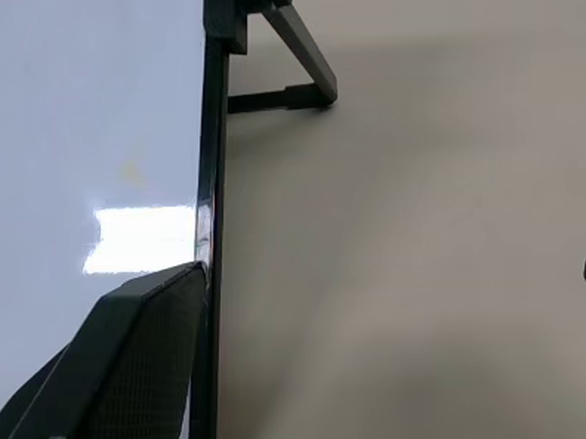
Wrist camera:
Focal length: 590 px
Query: Give me the depth of point <147, 218>. Tell me briefly.
Result: 146 mm from the camera.
Query: Point <153, 410> or point <293, 411>, farther from camera? Tell me briefly.
Result: The more distant is point <293, 411>.
Query: Which is more close to camera, point <111, 393> or point <364, 220>? Tell me briefly.
Result: It's point <111, 393>.
Query: What's the distance to point <354, 305> from the camera position? Tell me briefly.
Result: That's 161 mm.
Query: Camera-to-point <71, 8> range? Tell me briefly.
Result: The depth is 162 mm.
